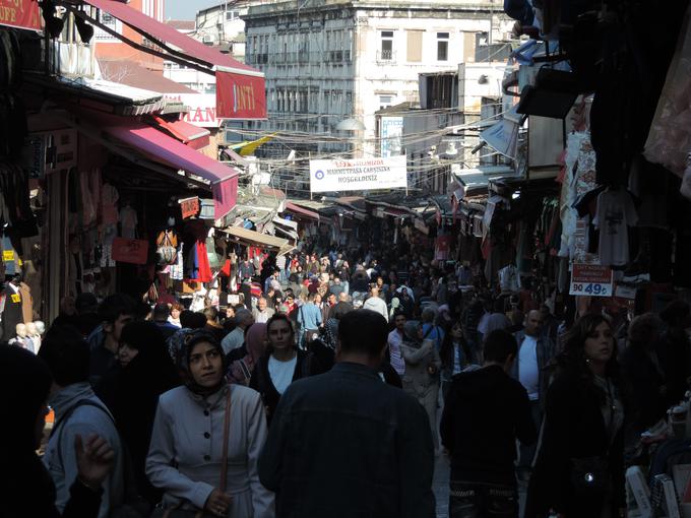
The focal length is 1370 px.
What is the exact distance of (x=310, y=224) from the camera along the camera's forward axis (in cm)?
6588

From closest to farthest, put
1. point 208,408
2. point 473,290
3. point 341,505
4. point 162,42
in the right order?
point 341,505 < point 208,408 < point 162,42 < point 473,290

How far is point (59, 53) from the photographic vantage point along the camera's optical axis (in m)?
14.9

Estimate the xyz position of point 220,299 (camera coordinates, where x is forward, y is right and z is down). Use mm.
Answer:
(28109, -2573, 823)

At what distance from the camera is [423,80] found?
59.5m

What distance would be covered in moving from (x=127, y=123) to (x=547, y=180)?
6425 mm

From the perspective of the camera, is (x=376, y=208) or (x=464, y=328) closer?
(x=464, y=328)

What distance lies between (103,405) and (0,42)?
6.03 meters

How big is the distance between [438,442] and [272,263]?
2454 centimetres

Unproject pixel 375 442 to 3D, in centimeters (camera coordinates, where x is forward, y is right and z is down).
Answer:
(509, 11, 68)

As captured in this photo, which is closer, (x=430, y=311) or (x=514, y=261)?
(x=430, y=311)

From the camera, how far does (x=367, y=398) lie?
514 cm

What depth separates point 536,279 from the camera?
21891 millimetres

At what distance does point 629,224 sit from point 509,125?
566 inches

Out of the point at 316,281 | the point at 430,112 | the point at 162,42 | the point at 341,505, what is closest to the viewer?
the point at 341,505

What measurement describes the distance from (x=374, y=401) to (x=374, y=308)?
53.0 ft

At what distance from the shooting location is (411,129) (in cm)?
6109

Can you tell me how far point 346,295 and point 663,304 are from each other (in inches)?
517

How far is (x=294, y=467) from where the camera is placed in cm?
516

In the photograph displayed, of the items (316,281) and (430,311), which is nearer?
(430,311)

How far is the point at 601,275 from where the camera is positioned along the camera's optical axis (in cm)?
1381

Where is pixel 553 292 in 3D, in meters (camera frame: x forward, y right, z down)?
(19.52, 2.96, 0.47)

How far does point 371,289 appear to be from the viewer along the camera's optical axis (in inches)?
921
